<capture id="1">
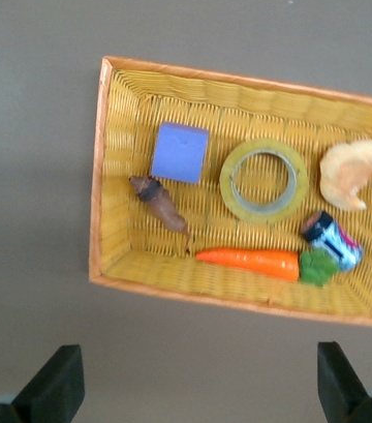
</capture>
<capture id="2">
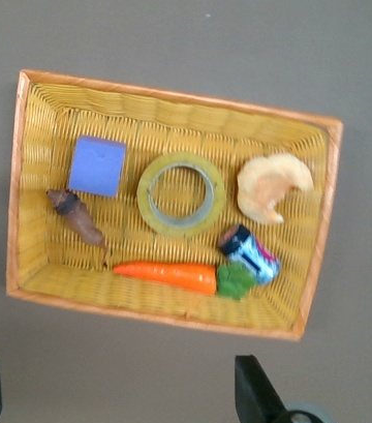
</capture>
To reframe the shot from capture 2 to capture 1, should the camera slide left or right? left
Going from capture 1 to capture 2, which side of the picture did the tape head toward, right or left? left
